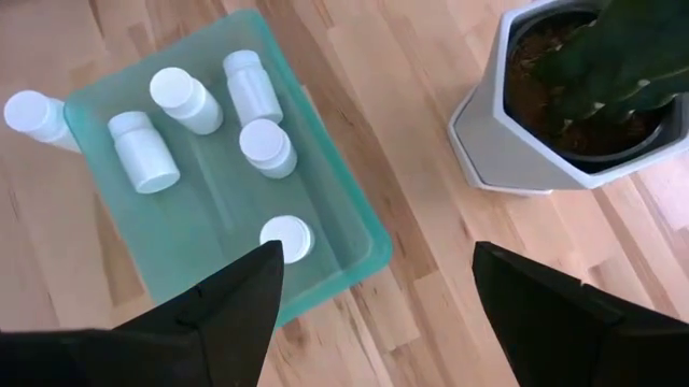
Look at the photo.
[request] Ignore everything else; how wide is the white bottle located at (180,95)? In millimeters, please. Tell me briefly.
[reply] It's about 37 millimetres across.
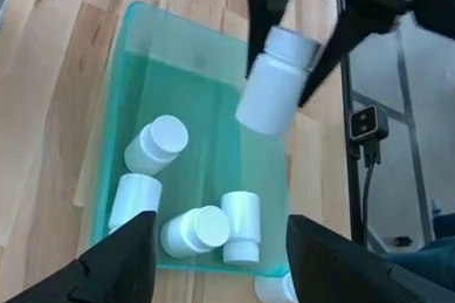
[request] Ignore everything else; how wide is the bottle located at (267,107)? In millimeters, please. Tell me briefly.
[reply] It's about 37 millimetres across.
